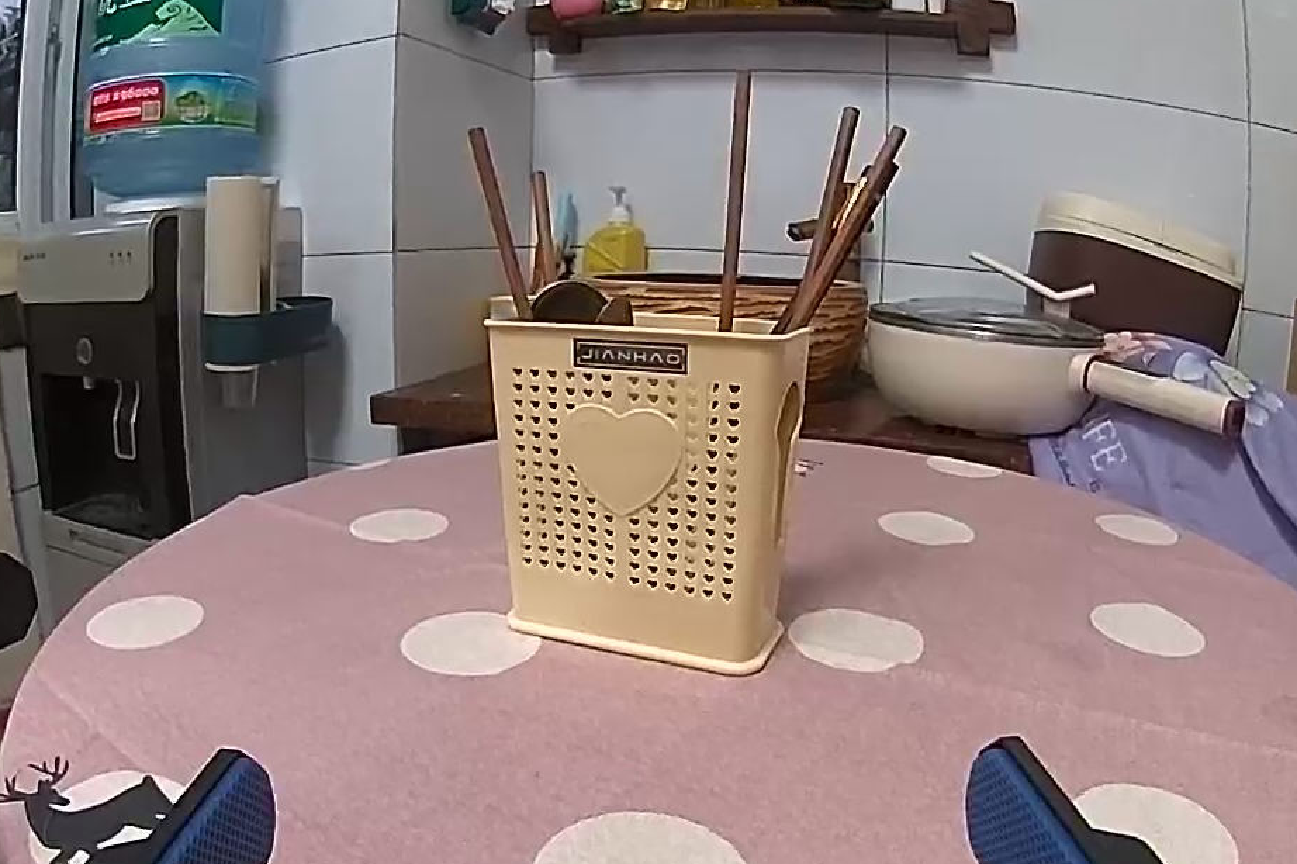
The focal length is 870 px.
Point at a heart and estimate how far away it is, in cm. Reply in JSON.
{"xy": [619, 453], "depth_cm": 38.0}
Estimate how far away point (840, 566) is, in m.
0.52
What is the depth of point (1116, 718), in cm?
33.7
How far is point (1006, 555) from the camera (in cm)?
53.6
